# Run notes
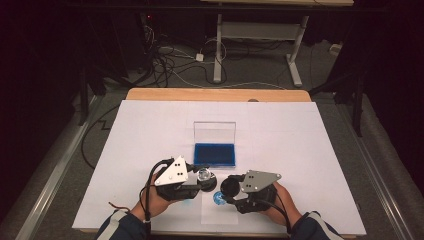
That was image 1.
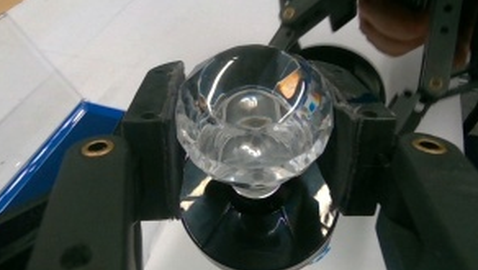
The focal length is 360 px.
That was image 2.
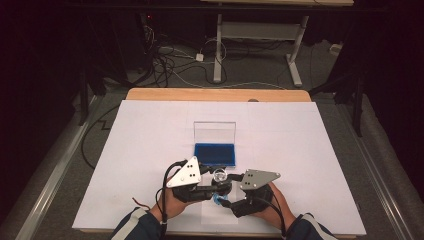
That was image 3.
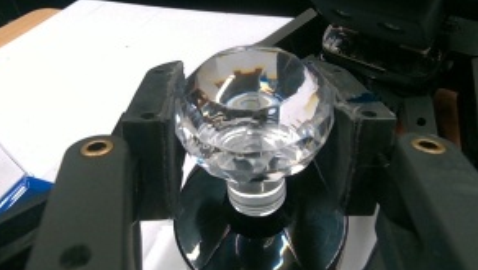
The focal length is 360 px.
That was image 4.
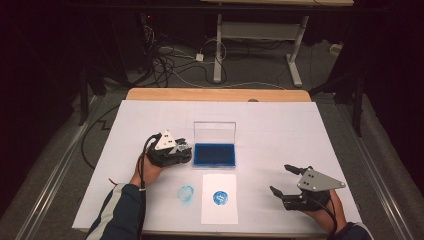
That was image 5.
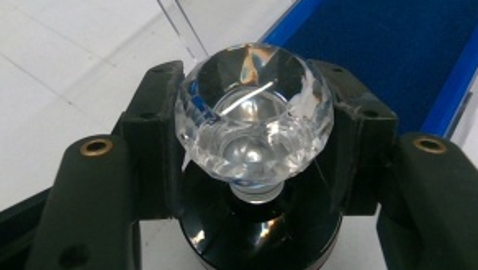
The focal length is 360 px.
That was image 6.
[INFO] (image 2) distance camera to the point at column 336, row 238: 210 millimeters
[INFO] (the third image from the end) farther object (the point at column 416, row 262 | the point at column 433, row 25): the point at column 433, row 25
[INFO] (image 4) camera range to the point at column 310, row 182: 107 millimeters
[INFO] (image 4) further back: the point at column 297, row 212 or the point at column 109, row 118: the point at column 109, row 118
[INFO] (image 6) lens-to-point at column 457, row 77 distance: 142 millimeters
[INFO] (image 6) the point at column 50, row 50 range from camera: 198 millimeters
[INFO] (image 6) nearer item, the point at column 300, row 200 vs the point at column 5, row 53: the point at column 300, row 200
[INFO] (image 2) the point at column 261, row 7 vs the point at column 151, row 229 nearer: the point at column 151, row 229
